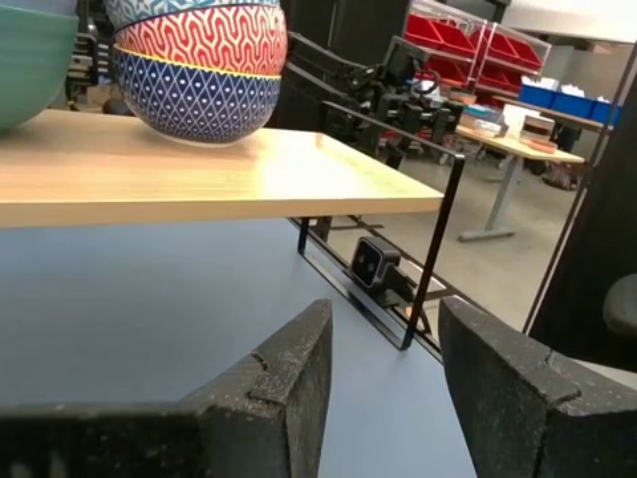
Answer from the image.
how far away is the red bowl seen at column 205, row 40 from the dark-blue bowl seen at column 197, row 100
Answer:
1.6 inches
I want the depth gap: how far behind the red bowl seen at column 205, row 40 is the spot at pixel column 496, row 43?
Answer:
165.4 inches
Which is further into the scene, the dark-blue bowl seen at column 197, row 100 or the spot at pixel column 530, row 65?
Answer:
The spot at pixel column 530, row 65
